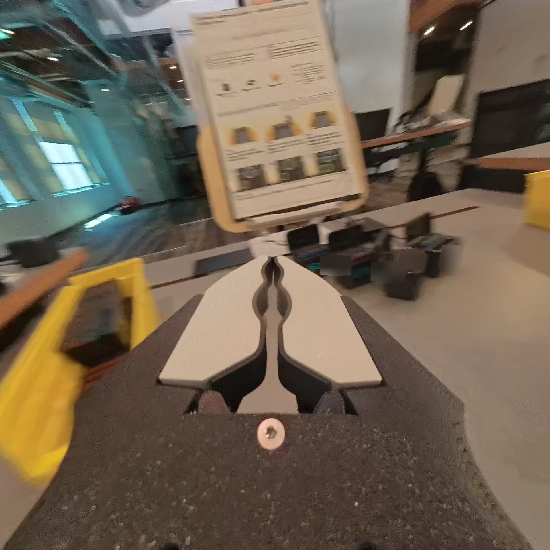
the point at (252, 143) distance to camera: 49.5 cm
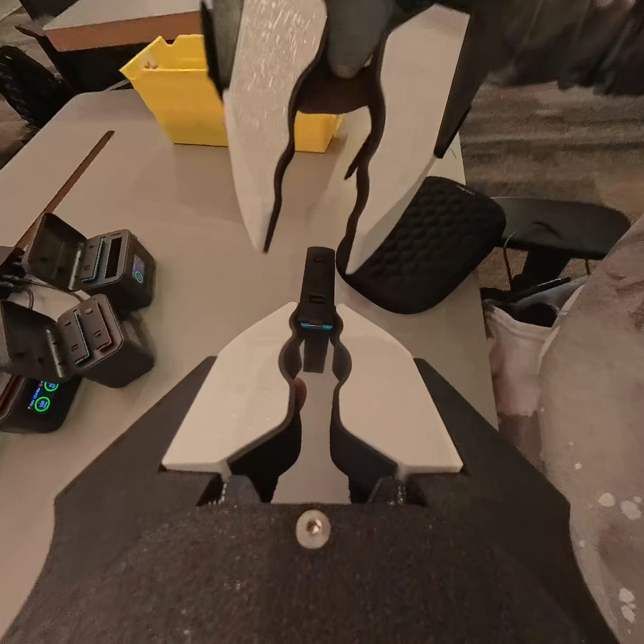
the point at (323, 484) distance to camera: 22.2 cm
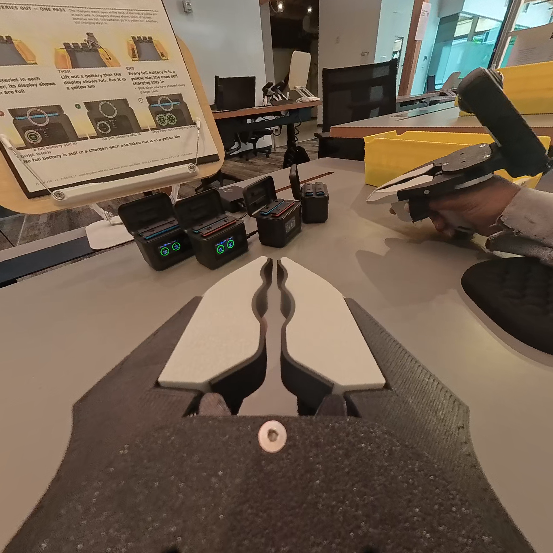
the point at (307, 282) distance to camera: 10.5 cm
